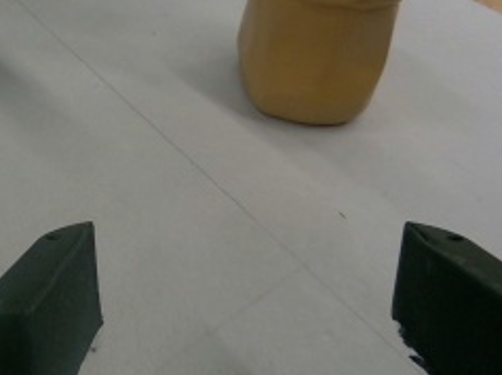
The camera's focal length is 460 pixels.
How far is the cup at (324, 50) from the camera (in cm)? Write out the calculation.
Actual size ≈ 7.1 cm
Endpoints: (239, 50), (387, 50)
Size in pixels = 387 − 239 = 148 px
Depth = focal length × actual size / size in pixels = 460 × 7.1 / 148 = 22.1 cm
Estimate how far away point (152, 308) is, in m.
0.162
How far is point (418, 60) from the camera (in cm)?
29.0
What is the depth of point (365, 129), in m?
0.239
